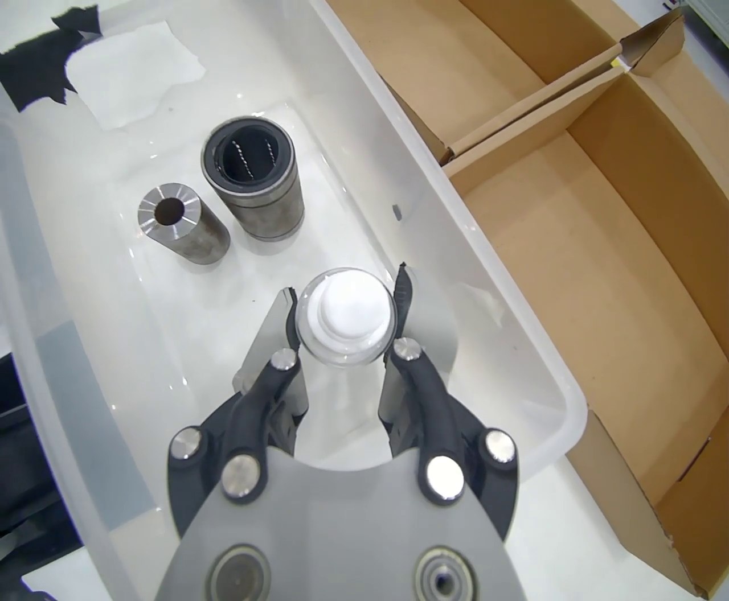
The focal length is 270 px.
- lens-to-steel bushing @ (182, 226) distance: 16 centimetres
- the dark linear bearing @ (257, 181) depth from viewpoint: 15 centimetres
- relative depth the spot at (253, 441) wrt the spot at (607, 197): -18 centimetres
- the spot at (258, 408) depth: 7 centimetres
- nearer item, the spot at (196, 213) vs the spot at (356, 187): the spot at (196, 213)
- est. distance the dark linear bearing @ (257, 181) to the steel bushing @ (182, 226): 6 centimetres
